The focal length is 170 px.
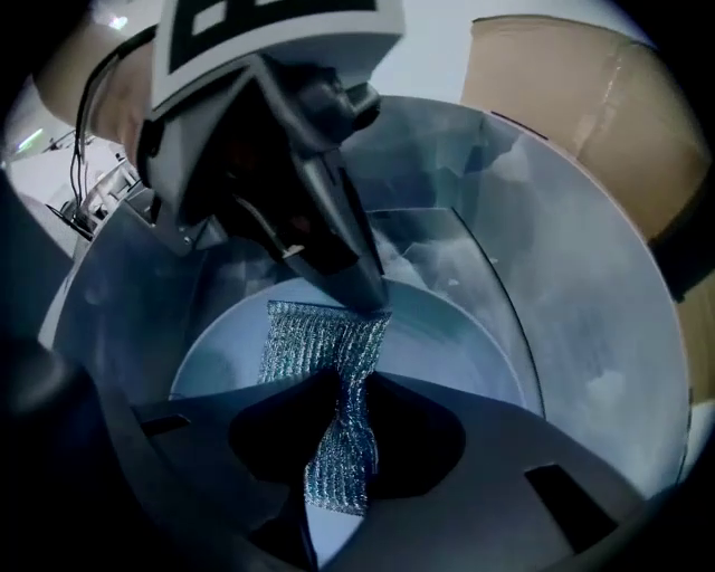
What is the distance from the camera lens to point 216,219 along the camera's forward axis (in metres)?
0.061

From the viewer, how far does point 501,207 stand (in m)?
0.127

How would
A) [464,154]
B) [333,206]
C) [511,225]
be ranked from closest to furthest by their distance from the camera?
[333,206], [511,225], [464,154]

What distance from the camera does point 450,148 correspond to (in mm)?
137

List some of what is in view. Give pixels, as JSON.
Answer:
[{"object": "scrubber", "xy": [314, 336]}, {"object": "plate", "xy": [469, 348]}]

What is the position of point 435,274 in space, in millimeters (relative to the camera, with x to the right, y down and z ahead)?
(76, -9, 155)

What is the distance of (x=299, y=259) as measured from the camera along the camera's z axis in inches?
2.46

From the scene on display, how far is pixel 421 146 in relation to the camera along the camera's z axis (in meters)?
0.137

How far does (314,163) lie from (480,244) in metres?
0.198

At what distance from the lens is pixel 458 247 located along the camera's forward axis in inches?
6.78

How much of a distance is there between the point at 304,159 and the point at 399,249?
142 millimetres

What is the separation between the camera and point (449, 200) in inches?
7.79

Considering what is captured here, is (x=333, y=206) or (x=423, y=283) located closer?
(x=333, y=206)

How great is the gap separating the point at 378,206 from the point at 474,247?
0.125 metres

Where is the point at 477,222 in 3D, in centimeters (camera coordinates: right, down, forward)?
(13.8, -6.9, 16.4)

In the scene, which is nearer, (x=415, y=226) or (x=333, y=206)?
(x=333, y=206)

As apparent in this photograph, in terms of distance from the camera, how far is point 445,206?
0.206 metres

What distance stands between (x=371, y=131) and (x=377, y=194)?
2.75 inches
